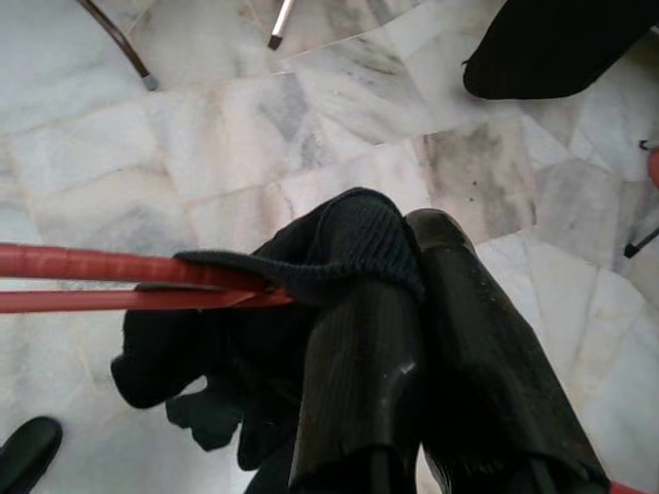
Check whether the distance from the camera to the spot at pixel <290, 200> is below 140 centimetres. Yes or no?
yes

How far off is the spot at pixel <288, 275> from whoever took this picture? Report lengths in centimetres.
7.4 centimetres

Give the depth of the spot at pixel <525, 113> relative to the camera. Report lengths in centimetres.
117.3 centimetres

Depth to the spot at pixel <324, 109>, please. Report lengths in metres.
0.983 metres

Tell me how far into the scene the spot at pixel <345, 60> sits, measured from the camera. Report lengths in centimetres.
105.1 centimetres

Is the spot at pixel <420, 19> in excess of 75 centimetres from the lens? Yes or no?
yes

